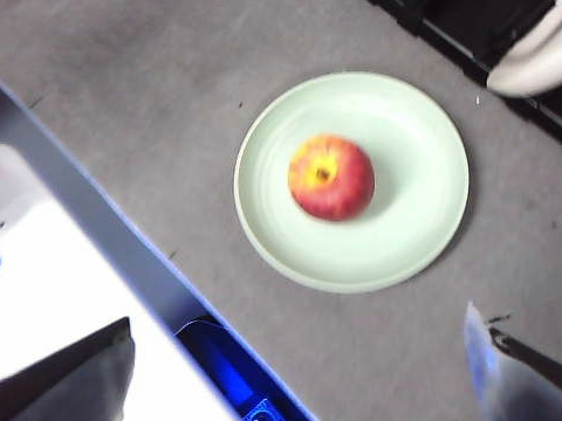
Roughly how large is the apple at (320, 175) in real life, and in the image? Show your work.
Physical size ≈ 6.8 cm
Opposite edges: (289, 169), (373, 186)
Size in the image = √((373 − 289)² + (186 − 169)²) = 86 px
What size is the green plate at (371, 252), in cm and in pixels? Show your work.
Physical size ≈ 19.8 cm
Opposite edges: (234, 183), (467, 183)
Size in the image = 467 − 234 = 233 px
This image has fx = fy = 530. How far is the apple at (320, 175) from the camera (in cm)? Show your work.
Distance from the camera = focal length × physical size / size in the image = 530 × 6.8 / 86 = 41.9 cm
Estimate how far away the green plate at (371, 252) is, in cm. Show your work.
Distance from the camera = focal length × physical size / size in the image = 530 × 19.8 / 233 = 45.0 cm
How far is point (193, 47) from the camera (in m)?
0.529
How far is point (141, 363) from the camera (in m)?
0.453
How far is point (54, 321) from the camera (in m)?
0.469
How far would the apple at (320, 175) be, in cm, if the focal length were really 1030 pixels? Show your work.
Distance from the camera = focal length × physical size / size in the image = 1030 × 6.8 / 86 = 81.4 cm
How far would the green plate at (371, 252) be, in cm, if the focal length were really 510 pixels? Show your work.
Distance from the camera = focal length × physical size / size in the image = 510 × 19.8 / 233 = 43.3 cm
